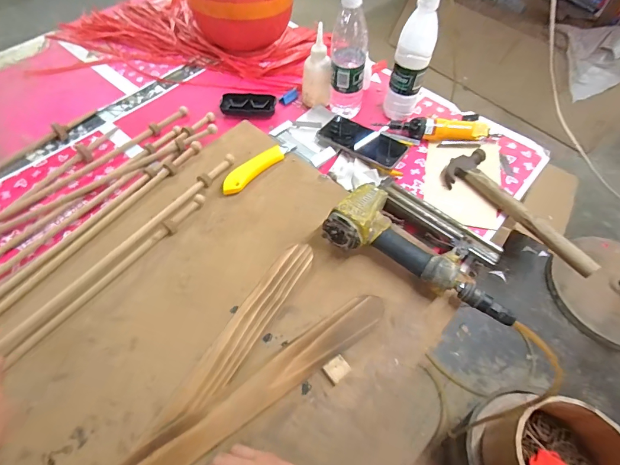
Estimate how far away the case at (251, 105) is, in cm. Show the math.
Edges: (219, 104), (275, 106)
Actual size parallel to the image plane ≈ 11.3 cm
Apparent size = √((275 − 219)² + (106 − 104)²) = 56 px
Focal length ≈ 360 px
Distance from the camera = focal length × actual size / apparent size = 360 × 11.3 / 56 = 72.6 cm
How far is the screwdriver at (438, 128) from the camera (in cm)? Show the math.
Edges: (386, 130), (490, 130)
Actual size parallel to the image plane ≈ 19.8 cm
Apparent size = 490 − 386 = 104 px
Distance from the camera = focal length × actual size / apparent size = 360 × 19.8 / 104 = 68.5 cm
